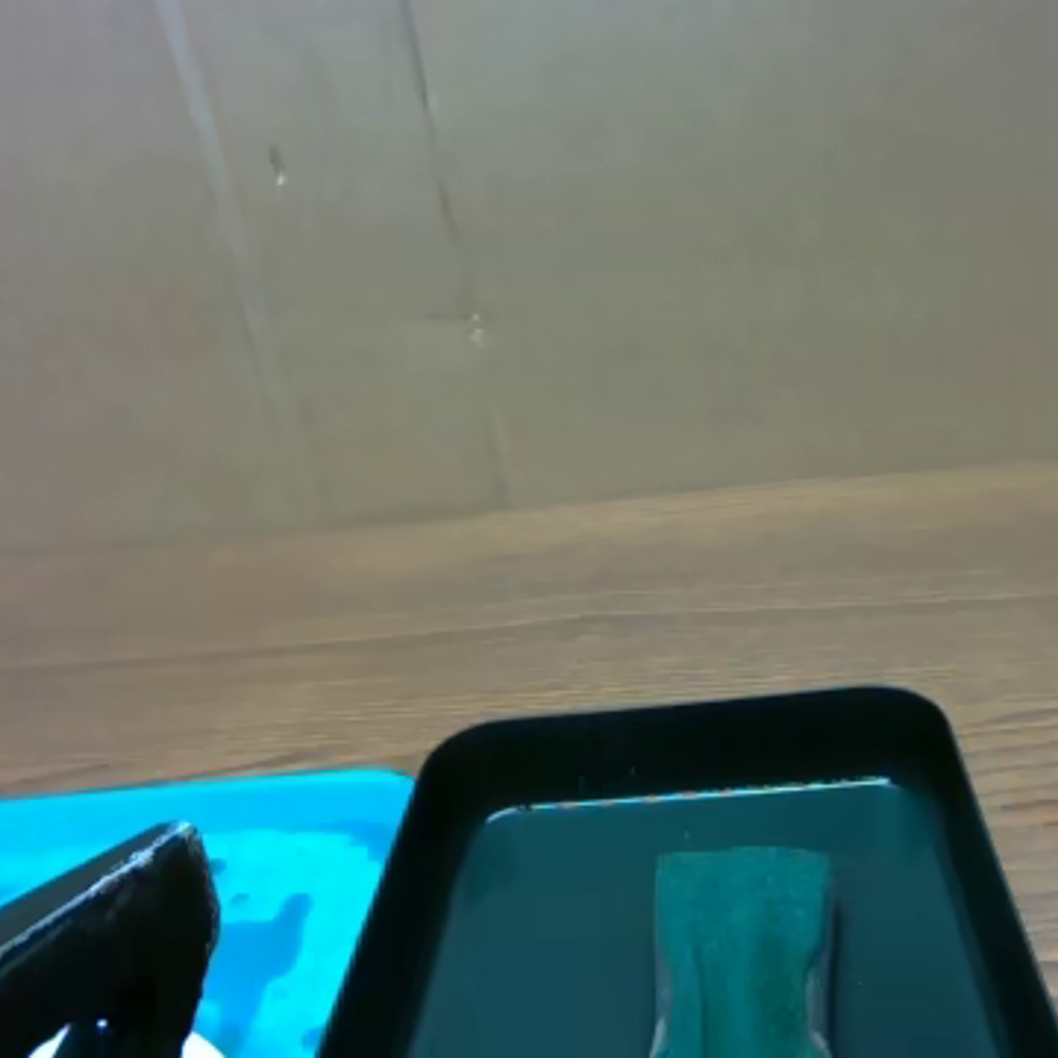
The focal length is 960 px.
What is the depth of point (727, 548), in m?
0.560
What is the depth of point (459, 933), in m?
0.316
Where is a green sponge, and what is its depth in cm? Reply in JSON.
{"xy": [742, 900], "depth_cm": 28.4}
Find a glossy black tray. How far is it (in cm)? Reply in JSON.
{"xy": [501, 971], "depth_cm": 30.0}
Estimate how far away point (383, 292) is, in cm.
60.1
